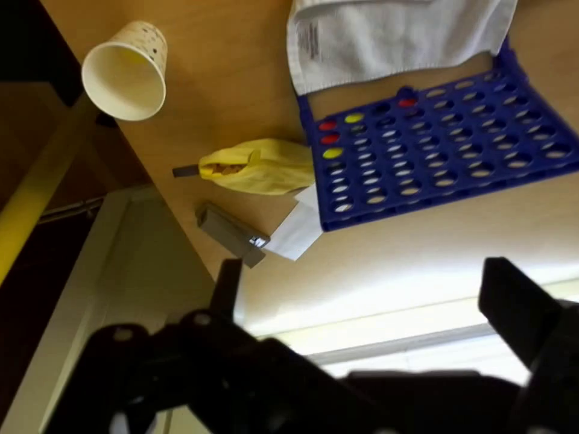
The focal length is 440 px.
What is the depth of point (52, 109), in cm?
145.1
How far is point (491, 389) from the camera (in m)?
0.09
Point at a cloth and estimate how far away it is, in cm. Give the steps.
Position in the image: (363, 40)
Opposite edges: (286, 47), (500, 47)
Apparent span = 500 - 286 = 214 px
Physical span: about 26.9 cm
Depth = focal length * physical span / apparent span = 440 * 26.9 / 214 = 55.3 cm
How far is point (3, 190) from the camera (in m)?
1.69
